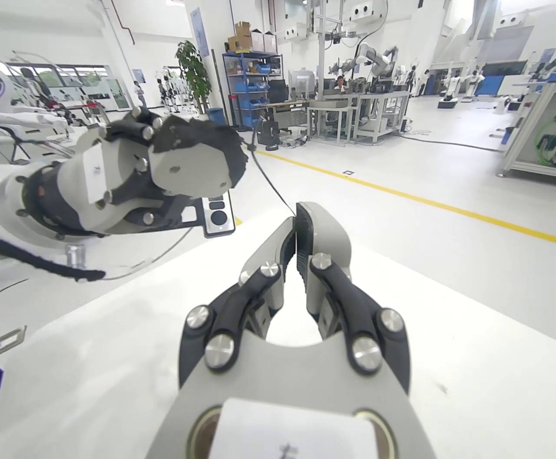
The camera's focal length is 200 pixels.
Which is nearer in depth, point (241, 21) or point (98, 404)? -> point (98, 404)
Tell me the distance between the camera and point (101, 427). No need to be exact. -> around 0.2 metres
Need to know the nearer one: point (148, 223) or point (277, 22). -> point (148, 223)
Is the distance from the camera to point (82, 13) greater than the distance to point (390, 166)? (Y/N) -> Y
If you stretched a string from point (98, 404) straight to point (148, 223), how long would it be? No need to be exact. -> around 0.3 metres
